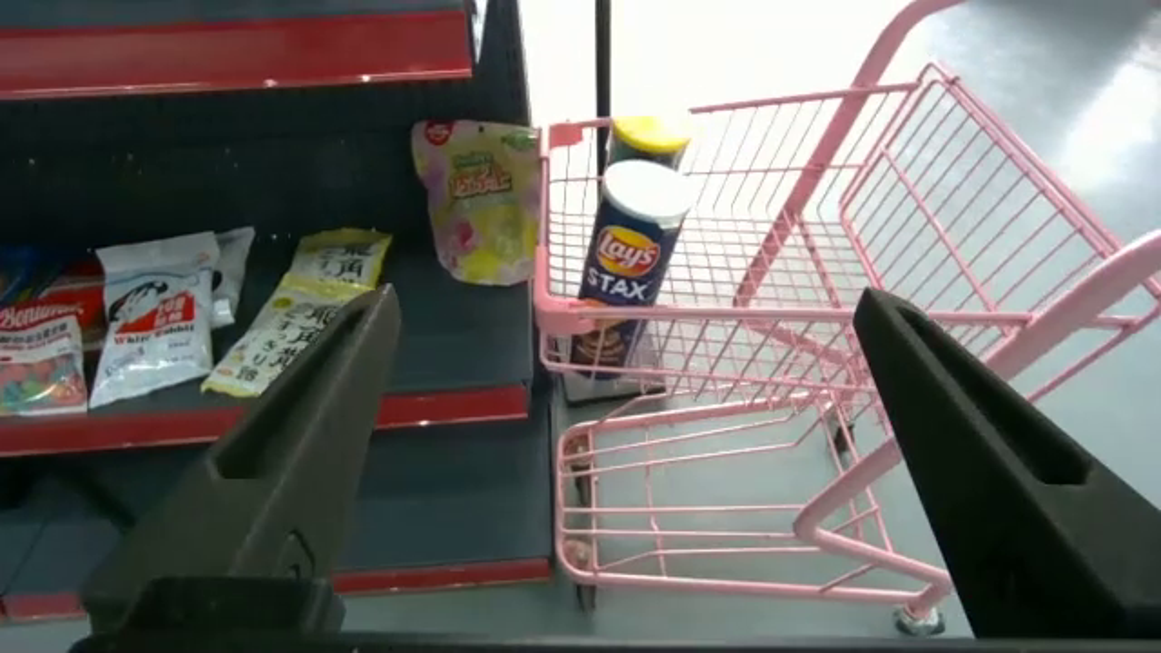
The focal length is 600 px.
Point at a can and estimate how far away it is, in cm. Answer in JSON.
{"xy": [646, 136], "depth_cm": 49.1}
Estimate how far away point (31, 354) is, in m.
0.703
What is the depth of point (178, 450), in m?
1.092
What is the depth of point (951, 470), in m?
0.088
